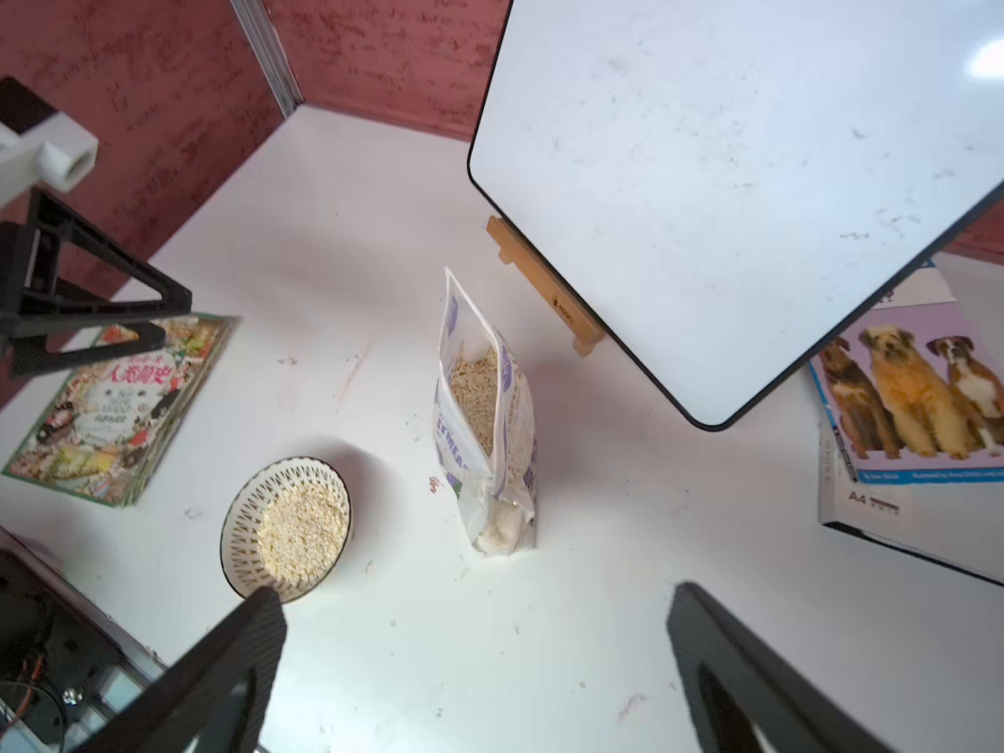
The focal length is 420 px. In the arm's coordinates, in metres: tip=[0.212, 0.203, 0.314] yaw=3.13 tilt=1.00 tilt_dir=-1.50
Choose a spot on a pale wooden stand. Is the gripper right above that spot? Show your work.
Pale wooden stand: at (518, 255)
Where the gripper would land: (516, 631)
Gap right in the image ≈ 0.018 m
Gap up in the image ≈ 0.346 m
Image right, in the arm's axes = (cos(yaw), sin(yaw)) = (cos(3.13), sin(3.13)) = (-1.000, 0.012)
Image up, in the arm's axes = (-sin(yaw), cos(yaw)) = (-0.012, -1.000)
Move = gap right * image right + gap up * image up = 0.018 * (-1.000, 0.012) + 0.346 * (-0.012, -1.000) = (-0.022, -0.346) m
New position = tip + move = (0.212, 0.203) + (-0.022, -0.346) = (0.190, -0.143) m
Distance to move = sqrt((-0.022)^2 + (-0.346)^2) = 0.347 m
Lined up (within 0.02 m)? 0.347 >= 0.02, so no
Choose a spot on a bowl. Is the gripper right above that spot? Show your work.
Bowl: at (296, 472)
Where the gripper would land: (516, 631)
Gap right in the image ≈ -0.203 m
Gap up in the image ≈ 0.121 m
Image right, in the arm's axes = (cos(yaw), sin(yaw)) = (cos(3.13), sin(3.13)) = (-1.000, 0.012)
Image up, in the arm's axes = (-sin(yaw), cos(yaw)) = (-0.012, -1.000)
Move = gap right * image right + gap up * image up = -0.203 * (-1.000, 0.012) + 0.121 * (-0.012, -1.000) = (0.202, -0.123) m
New position = tip + move = (0.212, 0.203) + (0.202, -0.123) = (0.414, 0.080) m
Distance to move = sqrt(0.202^2 + (-0.123)^2) = 0.237 m
Lined up (within 0.02 m)? 0.237 >= 0.02, so no
